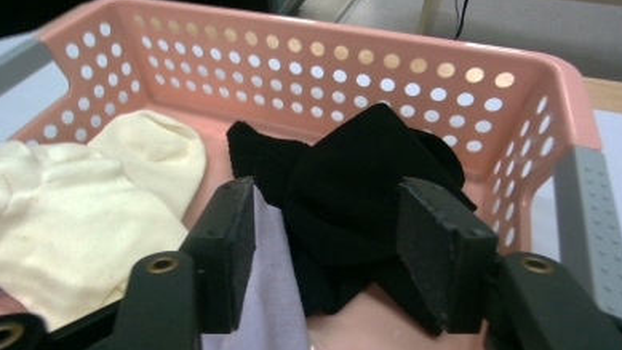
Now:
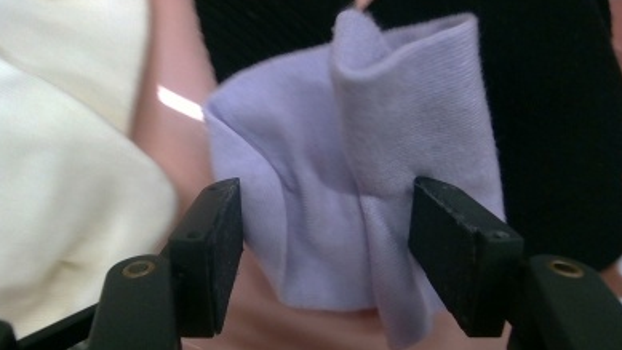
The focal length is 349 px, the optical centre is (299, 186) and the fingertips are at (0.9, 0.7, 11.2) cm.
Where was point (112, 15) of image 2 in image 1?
[186, 168]
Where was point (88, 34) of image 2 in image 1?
[172, 175]
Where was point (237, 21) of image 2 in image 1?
[250, 165]
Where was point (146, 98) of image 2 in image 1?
[194, 206]
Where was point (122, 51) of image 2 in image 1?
[187, 183]
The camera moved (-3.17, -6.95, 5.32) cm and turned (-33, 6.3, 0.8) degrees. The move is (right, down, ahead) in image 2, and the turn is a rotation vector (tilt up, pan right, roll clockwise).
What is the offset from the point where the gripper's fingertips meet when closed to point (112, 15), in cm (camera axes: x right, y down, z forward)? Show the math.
Same point in image 1: (186, 168)
Lens distortion: small
Corrected for the turn = (186, 168) rotated by (33, -6.3, -0.8) degrees = (105, -72)
Disparity in y = -72 - 15 = -87 px
Pixels from centre = -72 - 186 = -258 px
Depth = (focal length · move down - pixels from centre · move ahead) / disparity = (349 · (-6.95) - (-258) · 5.32) / (-87) = (-2425.55 - (-1372.56)) / (-87) = -1052.99 / (-87) = 12.1 cm
Right of the camera = (x - centre x) · depth / focal length = (112 - 299) · 12.1 / 349 = -6.5 cm
Down from the camera = (y - centre y) · depth / focal length = (15 - 186) · 12.1 / 349 = -5.9 cm
Offset = (right, down, depth) - fingertips = (-6.5, -5.9, 12.1) - (0.9, 0.7, 11.2) = (-7.4, -6.6, 0.9) cm
Would the fingertips close on that exact spot? no
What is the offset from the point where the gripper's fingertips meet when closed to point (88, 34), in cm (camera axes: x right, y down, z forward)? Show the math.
Same point in image 1: (172, 175)
Lens distortion: small
Corrected for the turn = (172, 175) rotated by (33, -6.3, -0.8) degrees = (89, -62)
Disparity in y = -62 - 34 = -96 px
Pixels from centre = -62 - 186 = -248 px
Depth = (focal length · move down - pixels from centre · move ahead) / disparity = (349 · (-6.95) - (-248) · 5.32) / (-96) = (-2425.55 - (-1319.36)) / (-96) = -1106.19 / (-96) = 11.5 cm
Right of the camera = (x - centre x) · depth / focal length = (88 - 299) · 11.5 / 349 = -7.0 cm
Down from the camera = (y - centre y) · depth / focal length = (34 - 186) · 11.5 / 349 = -5.0 cm
Offset = (right, down, depth) - fingertips = (-7.0, -5.0, 11.5) - (0.9, 0.7, 11.2) = (-7.9, -5.7, 0.3) cm
Would the fingertips close on that exact spot? no
